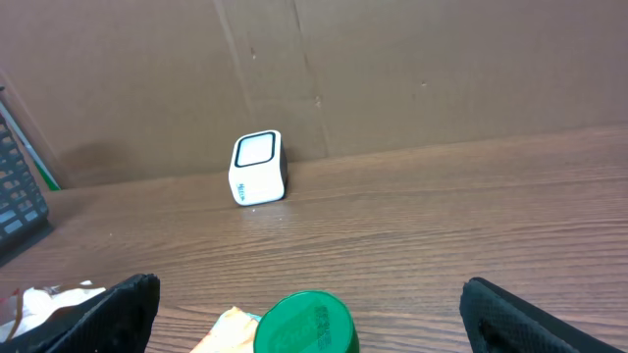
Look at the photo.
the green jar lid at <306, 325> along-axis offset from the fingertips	0.074 m.
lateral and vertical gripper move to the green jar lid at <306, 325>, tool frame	0.003 m to the left and 0.101 m down.
